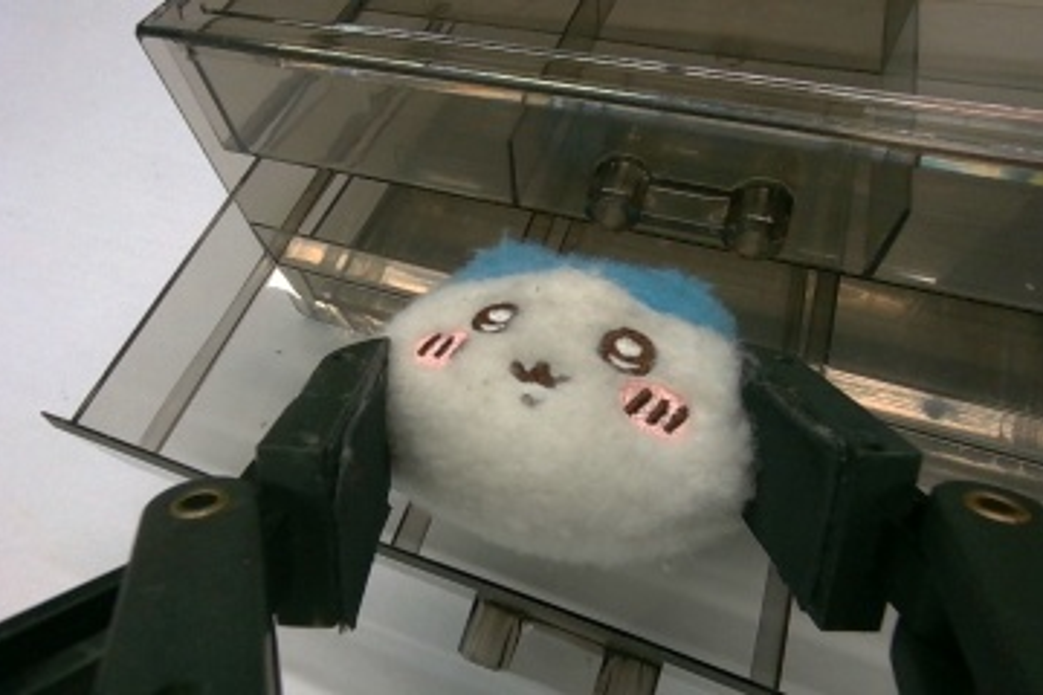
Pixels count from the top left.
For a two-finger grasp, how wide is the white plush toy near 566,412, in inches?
I'd say 1.9 inches.
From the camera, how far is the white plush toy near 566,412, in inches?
It's 3.3 inches away.
